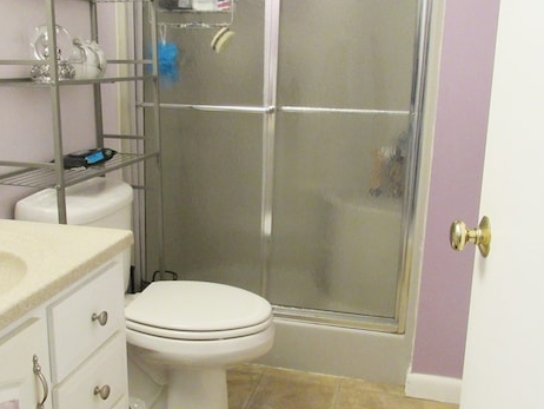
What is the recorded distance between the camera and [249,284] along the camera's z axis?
8.32 feet

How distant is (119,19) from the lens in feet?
7.74

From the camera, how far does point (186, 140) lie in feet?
8.06

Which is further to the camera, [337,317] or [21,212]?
[337,317]

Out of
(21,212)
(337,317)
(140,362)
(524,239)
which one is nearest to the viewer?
(524,239)

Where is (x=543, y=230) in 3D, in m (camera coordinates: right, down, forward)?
(0.33, 0.03, 0.77)

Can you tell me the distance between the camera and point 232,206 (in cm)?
248

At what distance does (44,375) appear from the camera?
113 cm

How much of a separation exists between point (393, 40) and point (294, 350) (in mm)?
1257

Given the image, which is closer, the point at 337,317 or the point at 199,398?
the point at 199,398

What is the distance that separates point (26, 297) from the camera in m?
1.05

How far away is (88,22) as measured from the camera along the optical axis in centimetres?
219

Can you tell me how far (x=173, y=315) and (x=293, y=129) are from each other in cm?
89

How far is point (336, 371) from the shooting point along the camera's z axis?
2.46 m

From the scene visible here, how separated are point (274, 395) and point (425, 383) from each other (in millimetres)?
569

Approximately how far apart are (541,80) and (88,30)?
1.78m

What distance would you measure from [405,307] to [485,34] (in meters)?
1.02

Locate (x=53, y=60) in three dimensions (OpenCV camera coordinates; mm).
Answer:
(-579, -381, 1600)

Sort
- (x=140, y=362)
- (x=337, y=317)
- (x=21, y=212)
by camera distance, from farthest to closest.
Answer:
(x=337, y=317)
(x=140, y=362)
(x=21, y=212)

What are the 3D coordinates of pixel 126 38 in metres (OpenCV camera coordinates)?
(-0.57, -0.65, 2.38)

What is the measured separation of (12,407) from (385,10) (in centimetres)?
177

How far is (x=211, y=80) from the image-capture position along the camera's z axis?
239 cm

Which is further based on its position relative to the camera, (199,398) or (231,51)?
(231,51)
